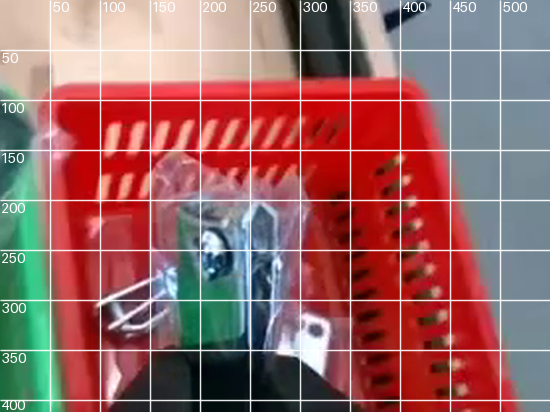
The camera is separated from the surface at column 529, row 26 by 162.7 cm.
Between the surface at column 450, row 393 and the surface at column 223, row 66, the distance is 14.3 cm.
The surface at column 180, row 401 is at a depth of 8.1 cm.
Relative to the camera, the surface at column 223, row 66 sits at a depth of 25.4 cm.
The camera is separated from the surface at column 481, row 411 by 18.2 cm.
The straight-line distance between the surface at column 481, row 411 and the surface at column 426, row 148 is 7.6 cm.
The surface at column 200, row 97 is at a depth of 17.8 cm.
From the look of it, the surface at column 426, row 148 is 19.9 cm from the camera.
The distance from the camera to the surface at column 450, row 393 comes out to 19.3 cm.
